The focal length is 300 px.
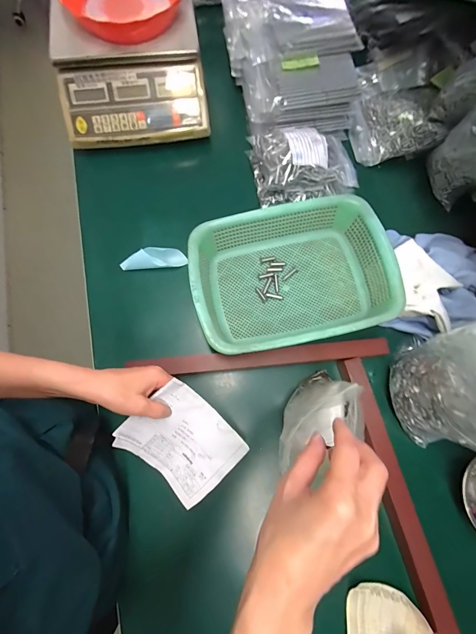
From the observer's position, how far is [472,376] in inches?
11.95

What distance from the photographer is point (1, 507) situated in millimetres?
187

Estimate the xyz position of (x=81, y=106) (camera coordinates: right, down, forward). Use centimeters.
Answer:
(-28.0, -37.7, 53.0)

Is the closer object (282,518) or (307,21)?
(282,518)

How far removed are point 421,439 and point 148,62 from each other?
76.9 centimetres

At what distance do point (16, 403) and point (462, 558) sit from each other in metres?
0.718

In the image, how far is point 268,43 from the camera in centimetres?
50.3

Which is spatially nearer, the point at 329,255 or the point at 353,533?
the point at 353,533

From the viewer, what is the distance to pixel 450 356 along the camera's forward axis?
331mm

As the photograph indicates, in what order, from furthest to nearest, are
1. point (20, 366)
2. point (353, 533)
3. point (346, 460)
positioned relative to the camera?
point (20, 366)
point (346, 460)
point (353, 533)

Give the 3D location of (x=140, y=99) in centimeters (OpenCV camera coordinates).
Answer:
(-17.7, -39.6, 53.7)

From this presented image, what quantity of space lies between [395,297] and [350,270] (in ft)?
0.344

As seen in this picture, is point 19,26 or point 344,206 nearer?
point 344,206

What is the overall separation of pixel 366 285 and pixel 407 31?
18.72 inches

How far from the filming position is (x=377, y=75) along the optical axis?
0.582 meters

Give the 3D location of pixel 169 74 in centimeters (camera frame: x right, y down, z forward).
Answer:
(-12.4, -43.6, 53.1)

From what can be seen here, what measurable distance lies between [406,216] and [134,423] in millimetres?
604

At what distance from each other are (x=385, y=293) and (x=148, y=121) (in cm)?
51.5

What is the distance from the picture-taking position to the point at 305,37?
0.499 m

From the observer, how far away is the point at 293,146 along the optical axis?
0.486m

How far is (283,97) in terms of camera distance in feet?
1.652

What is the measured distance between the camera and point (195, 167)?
2.101 feet

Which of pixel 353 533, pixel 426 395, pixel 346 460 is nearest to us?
pixel 353 533
